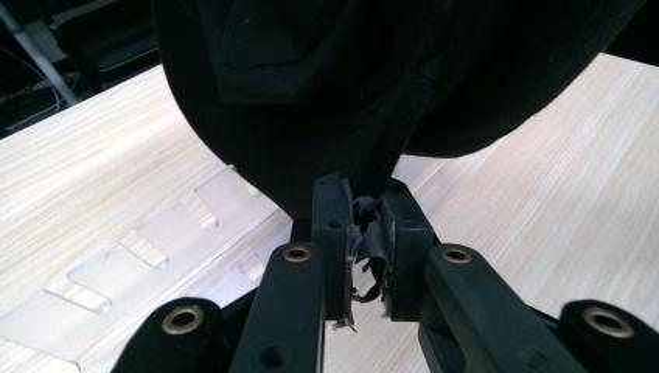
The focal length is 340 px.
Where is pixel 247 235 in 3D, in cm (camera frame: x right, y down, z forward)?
(-6.2, 3.7, 25.6)

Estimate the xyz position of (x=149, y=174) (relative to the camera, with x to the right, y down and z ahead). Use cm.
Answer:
(-16.7, -1.1, 31.3)

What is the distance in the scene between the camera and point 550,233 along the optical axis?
23.9cm

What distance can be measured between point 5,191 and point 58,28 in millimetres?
871

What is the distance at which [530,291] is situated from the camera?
0.704 ft

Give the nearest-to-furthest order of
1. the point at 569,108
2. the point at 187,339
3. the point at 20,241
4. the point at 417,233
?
the point at 187,339 → the point at 417,233 → the point at 20,241 → the point at 569,108

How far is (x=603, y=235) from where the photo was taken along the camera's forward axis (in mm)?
235

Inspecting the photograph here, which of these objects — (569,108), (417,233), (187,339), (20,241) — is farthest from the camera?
(569,108)

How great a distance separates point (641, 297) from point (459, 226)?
112mm

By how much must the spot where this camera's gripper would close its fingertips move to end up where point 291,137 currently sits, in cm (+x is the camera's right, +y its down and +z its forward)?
(-2.9, -3.2, 5.7)

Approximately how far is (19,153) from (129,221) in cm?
18.3

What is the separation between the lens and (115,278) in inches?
7.57

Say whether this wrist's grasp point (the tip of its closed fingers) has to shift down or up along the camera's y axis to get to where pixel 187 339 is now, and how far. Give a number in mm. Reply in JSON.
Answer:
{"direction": "down", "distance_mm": 17}

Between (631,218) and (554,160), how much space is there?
68 millimetres

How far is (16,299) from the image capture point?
9.66 inches

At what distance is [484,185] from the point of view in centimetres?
27.3

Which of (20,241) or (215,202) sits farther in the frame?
(20,241)

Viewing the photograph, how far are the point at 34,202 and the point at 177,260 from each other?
19.0 cm

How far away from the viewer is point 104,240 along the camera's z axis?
0.888 ft

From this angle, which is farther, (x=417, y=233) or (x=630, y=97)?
(x=630, y=97)

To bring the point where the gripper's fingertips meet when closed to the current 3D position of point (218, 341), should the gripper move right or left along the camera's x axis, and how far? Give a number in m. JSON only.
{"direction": "left", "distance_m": 0.029}

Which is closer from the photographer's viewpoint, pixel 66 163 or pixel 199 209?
pixel 199 209

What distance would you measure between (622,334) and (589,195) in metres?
0.256

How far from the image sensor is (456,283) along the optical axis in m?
0.065

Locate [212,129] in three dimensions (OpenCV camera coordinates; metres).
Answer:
(-0.068, -0.033, 0.196)

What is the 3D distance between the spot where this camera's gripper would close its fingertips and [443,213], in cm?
16.6

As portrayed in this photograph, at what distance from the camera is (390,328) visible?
0.210 meters
